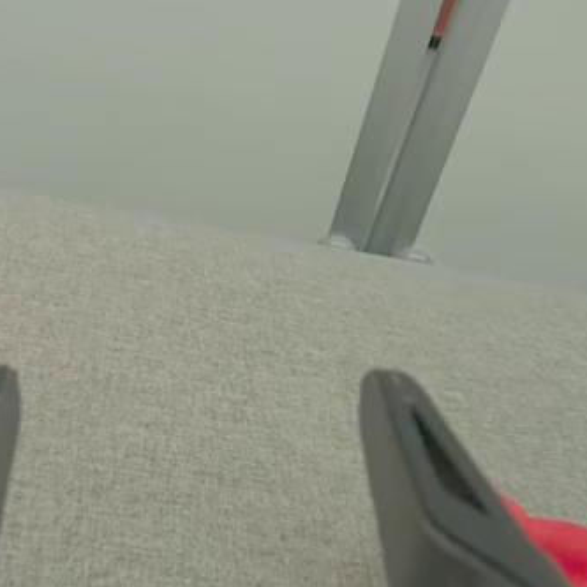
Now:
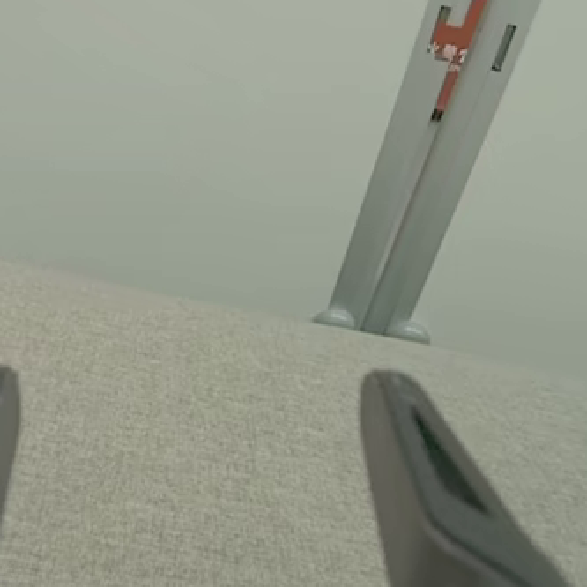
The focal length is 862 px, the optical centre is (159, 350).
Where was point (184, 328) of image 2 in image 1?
[175, 248]
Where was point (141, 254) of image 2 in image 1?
[133, 184]
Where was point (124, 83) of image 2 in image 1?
[109, 0]
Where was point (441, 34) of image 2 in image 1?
out of view
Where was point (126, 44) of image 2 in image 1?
out of view
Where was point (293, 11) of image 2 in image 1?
out of view
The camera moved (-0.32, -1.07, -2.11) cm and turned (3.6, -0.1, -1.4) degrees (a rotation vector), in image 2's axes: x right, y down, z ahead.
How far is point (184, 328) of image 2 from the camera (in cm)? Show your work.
Match in image 1: (175, 248)
Lens distortion: small
Corrected for the turn = (175, 248) rotated by (-3.6, 0.1, 1.4) degrees = (178, 303)
Parallax in y = 303 − 328 = -25 px
Pixels from centre = 303 − 350 = -47 px
Depth = (focal length × move down − pixels from centre × move ahead) ÷ parallax = (862 × (-1.07) − (-47) × (-2.11)) ÷ (-25) = (-922.34 − 99.17) ÷ (-25) = -1021.51 ÷ (-25) = 40.9 cm
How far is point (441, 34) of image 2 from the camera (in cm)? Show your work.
Match in image 1: out of view, so can't triangulate
Depth by eye ≈ 64.6 cm
